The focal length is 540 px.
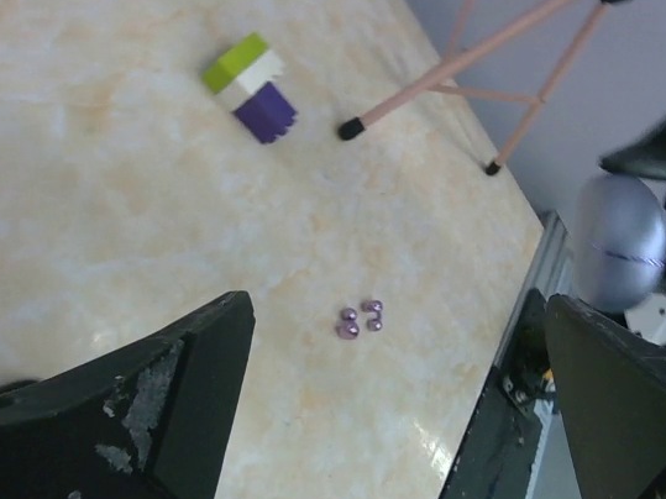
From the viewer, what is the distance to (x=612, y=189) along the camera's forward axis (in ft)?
0.600

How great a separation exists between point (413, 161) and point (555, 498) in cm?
45.2

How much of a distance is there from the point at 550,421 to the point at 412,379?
0.883 ft

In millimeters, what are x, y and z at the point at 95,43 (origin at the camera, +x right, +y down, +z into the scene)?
(-177, -155, 419)

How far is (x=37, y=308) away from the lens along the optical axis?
33.9 centimetres

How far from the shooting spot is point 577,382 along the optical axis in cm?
11.5

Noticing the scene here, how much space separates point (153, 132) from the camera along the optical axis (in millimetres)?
428

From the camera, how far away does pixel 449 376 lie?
57.6 cm

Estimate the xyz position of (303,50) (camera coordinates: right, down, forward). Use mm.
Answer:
(-31, -217, 581)

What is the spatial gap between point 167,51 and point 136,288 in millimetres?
209

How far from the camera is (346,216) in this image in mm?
546

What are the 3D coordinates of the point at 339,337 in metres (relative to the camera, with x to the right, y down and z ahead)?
(0.007, 0.080, 0.489)

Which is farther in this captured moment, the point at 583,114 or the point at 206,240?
the point at 583,114

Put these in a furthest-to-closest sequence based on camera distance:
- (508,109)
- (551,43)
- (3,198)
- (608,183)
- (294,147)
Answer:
(508,109) → (551,43) → (294,147) → (3,198) → (608,183)

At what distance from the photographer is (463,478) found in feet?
1.766

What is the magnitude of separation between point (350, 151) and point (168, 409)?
0.502 m

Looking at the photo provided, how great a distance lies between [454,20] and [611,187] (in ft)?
2.282

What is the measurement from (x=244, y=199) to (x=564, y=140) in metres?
0.602

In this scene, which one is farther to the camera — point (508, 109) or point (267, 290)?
point (508, 109)

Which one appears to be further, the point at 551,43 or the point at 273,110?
the point at 551,43

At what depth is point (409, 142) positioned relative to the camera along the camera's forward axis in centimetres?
66.8

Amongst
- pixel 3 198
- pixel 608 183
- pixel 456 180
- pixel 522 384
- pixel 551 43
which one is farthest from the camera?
pixel 551 43

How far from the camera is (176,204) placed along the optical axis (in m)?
0.423
